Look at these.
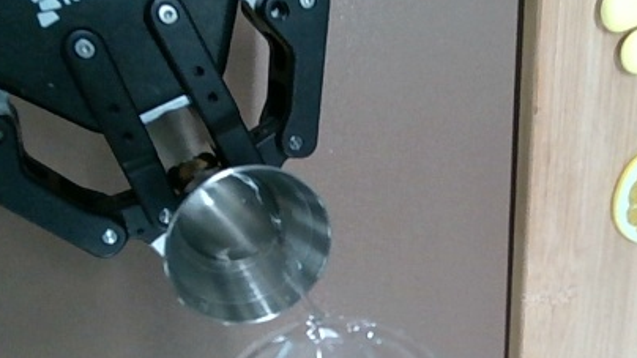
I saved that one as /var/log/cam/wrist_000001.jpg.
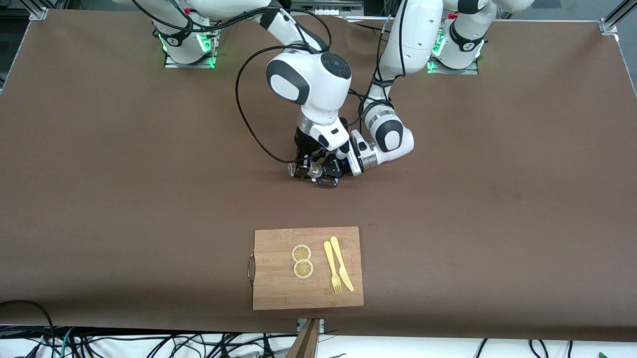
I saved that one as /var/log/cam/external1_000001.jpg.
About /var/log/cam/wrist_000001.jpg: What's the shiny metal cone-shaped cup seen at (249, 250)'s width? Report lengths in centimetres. 3.8 cm
